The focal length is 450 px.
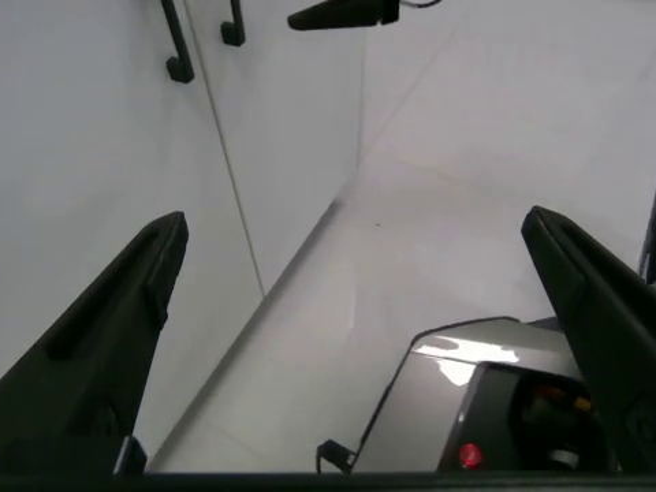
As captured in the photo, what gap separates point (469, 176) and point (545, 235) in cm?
107.8

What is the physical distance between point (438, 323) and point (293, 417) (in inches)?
13.44

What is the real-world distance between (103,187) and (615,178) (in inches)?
46.12

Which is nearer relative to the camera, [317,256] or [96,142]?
[96,142]

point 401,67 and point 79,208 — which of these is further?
point 401,67

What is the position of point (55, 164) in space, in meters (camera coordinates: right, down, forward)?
(-0.220, -0.066, 0.362)

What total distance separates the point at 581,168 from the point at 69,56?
116.1 cm

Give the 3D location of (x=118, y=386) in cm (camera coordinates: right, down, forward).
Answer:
(-4.1, 2.7, 8.7)

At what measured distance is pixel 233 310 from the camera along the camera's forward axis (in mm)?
730

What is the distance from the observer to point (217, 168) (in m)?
0.563

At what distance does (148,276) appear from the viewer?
0.103m

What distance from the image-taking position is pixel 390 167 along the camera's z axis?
3.847 feet

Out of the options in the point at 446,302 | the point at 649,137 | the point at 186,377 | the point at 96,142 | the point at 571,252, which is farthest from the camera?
the point at 649,137

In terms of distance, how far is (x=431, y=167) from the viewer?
1165 millimetres

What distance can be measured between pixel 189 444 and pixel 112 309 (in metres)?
0.787

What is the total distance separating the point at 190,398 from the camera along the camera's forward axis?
704 millimetres

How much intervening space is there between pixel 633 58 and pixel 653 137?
1.281 feet

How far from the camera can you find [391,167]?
3.845ft

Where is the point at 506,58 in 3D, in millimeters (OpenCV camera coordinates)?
(568, -599, 1434)

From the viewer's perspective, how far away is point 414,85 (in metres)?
1.376

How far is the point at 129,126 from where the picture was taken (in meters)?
0.416

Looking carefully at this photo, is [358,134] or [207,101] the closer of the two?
[207,101]

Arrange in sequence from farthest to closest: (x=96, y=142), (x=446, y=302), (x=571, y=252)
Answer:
(x=446, y=302) > (x=96, y=142) > (x=571, y=252)
